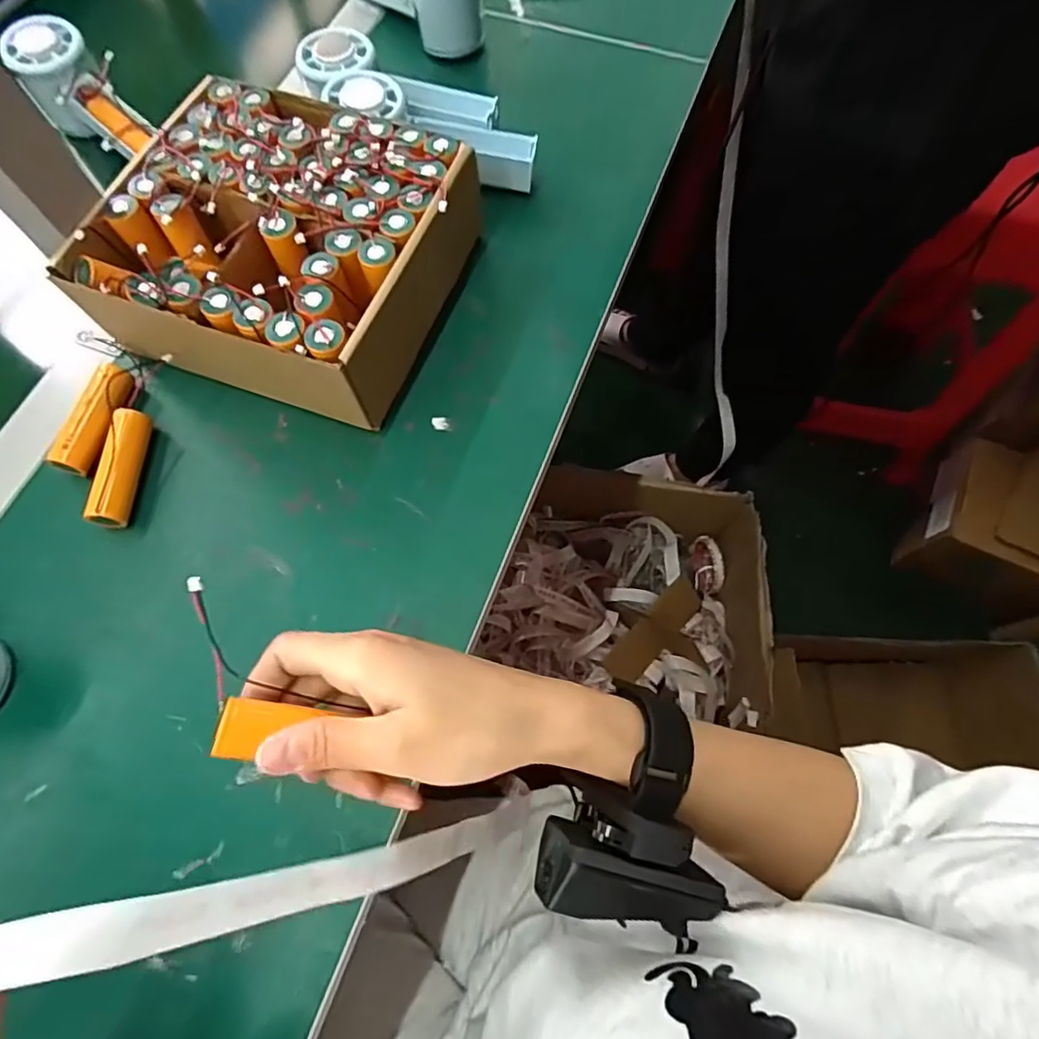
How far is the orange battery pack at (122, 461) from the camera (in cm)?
35.5
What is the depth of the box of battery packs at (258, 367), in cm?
38.1
